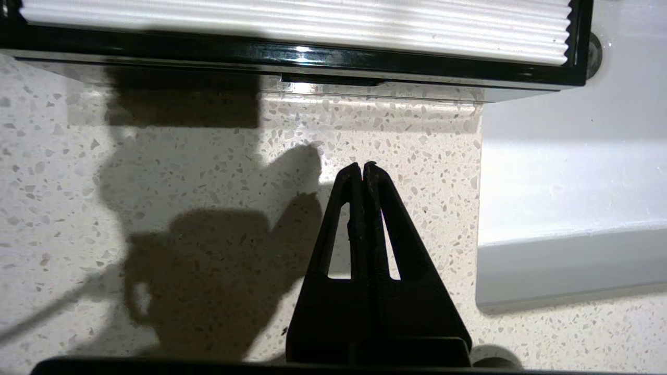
Looking at this photo, what's the depth of the point at (313, 170)?
A. 19.4 cm
B. 29.7 cm
Answer: A. 19.4 cm
Range to the point at (424, 147)?
A. 21.1 cm
B. 14.3 cm
Answer: A. 21.1 cm
Work out how far the point at (211, 203) is from the camera's viewpoint.
A. 18.3 cm
B. 5.0 cm
C. 9.5 cm
Answer: A. 18.3 cm
In this picture, how far from the camera is the point at (431, 127)?
A. 32.6 cm
B. 21.1 cm
Answer: B. 21.1 cm
Measure the straight-line distance from the point at (431, 127) to the point at (313, 170).
A. 15.0 cm
B. 8.0 cm
C. 28.2 cm
Answer: B. 8.0 cm
